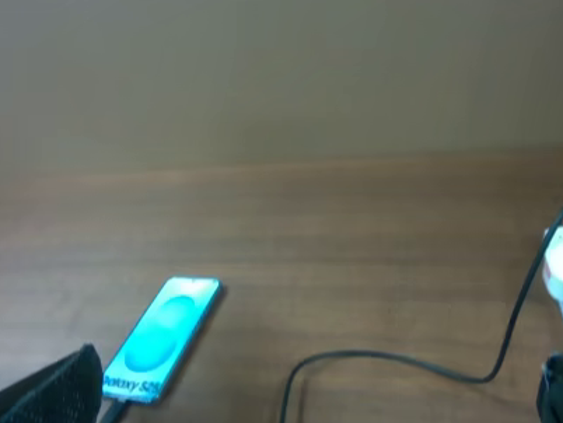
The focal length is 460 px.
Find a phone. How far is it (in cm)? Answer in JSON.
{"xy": [140, 369], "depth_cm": 41.0}
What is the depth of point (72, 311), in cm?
50.2
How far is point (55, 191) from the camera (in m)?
0.75
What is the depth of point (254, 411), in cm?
36.9
